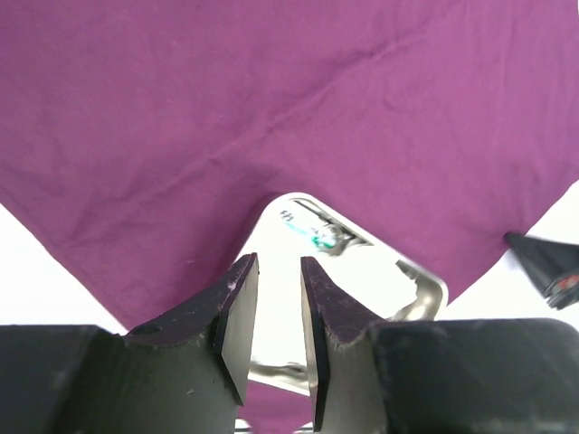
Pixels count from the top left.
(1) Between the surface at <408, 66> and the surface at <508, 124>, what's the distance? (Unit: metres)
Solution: ~0.166 metres
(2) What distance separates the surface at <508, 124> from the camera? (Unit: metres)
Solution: ~0.415 metres
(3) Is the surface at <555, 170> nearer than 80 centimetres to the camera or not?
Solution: Yes
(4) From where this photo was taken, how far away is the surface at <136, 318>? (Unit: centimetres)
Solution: ~29.1 centimetres
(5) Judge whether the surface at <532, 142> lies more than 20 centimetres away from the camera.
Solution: Yes
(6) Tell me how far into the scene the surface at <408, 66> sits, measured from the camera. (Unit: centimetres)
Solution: ~34.0 centimetres
